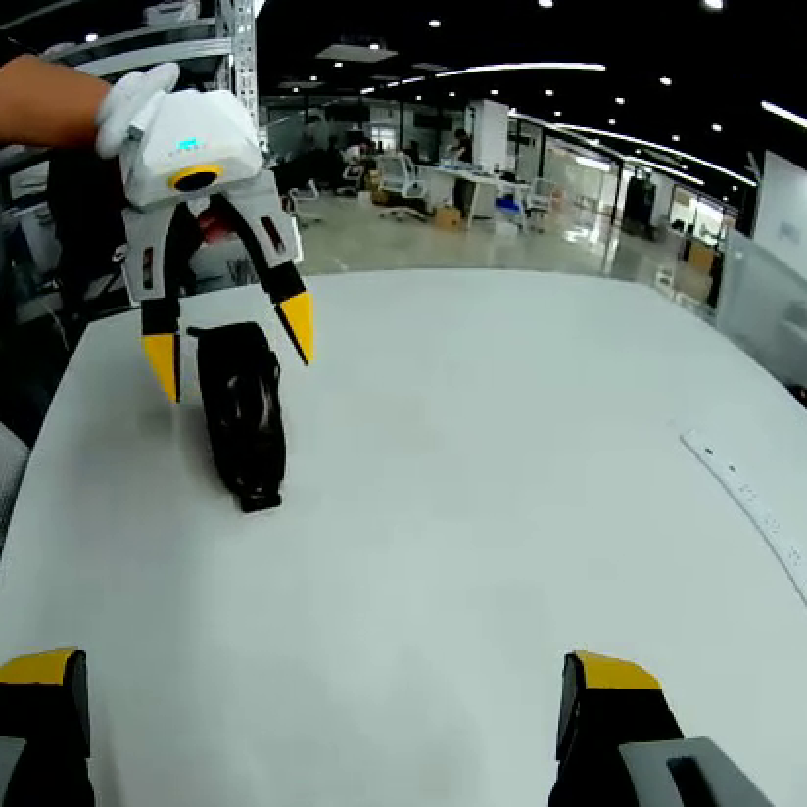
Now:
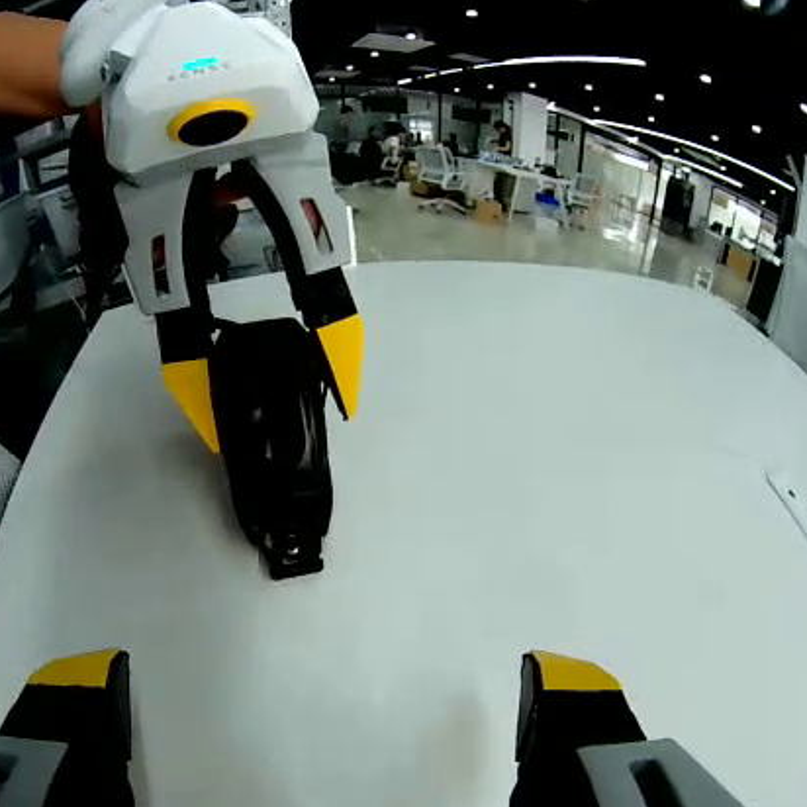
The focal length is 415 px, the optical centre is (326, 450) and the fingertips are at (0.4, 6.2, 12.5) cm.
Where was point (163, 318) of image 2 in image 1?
[147, 304]
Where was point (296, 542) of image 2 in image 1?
[261, 484]
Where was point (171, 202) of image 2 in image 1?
[160, 223]
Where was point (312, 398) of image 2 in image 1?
[269, 380]
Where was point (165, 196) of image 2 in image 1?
[157, 219]
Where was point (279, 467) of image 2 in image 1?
[245, 425]
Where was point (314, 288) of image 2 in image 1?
[274, 278]
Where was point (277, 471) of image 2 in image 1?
[244, 429]
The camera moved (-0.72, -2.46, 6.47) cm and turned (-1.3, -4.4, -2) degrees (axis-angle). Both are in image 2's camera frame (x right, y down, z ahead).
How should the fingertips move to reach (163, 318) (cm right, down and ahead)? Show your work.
Same point in image 1: (147, 304)
Lens distortion: too large to triangulate
Depth by eye ≈ 15.6 cm
Right of the camera ≈ -6.7 cm
Down from the camera ≈ -5.5 cm
From the fingertips = (right, down, depth) - fingertips = (-6.7, -5.5, 15.6) - (0.4, 6.2, 12.5) = (-7.1, -11.7, 3.1) cm
Would the fingertips close on that exact spot? no
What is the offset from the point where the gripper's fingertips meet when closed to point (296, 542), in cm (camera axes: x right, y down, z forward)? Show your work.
Same point in image 1: (261, 484)
Lens distortion: small
Corrected for the turn = (261, 484) rotated by (1.3, 4.4, 2) degrees = (292, 473)
Shift in y = 473 - 542 = -69 px
Pixels from centre = 473 - 450 = 23 px
Depth = (focal length · move down - pixels from centre · move ahead) / shift = (415 · (-2.46) - 23 · 6.47) / (-69) = (-1020.9 - 148.81) / (-69) = -1169.71 / (-69) = 17.0 cm
Right of the camera = (x - centre x) · depth / focal length = (296 - 326) · 17.0 / 415 = -1.2 cm
Down from the camera = (y - centre y) · depth / focal length = (542 - 450) · 17.0 / 415 = 3.8 cm
From the fingertips = (right, down, depth) - fingertips = (-1.2, 3.8, 17.0) - (0.4, 6.2, 12.5) = (-1.6, -2.4, 4.5) cm
Would the fingertips close on that exact spot? no
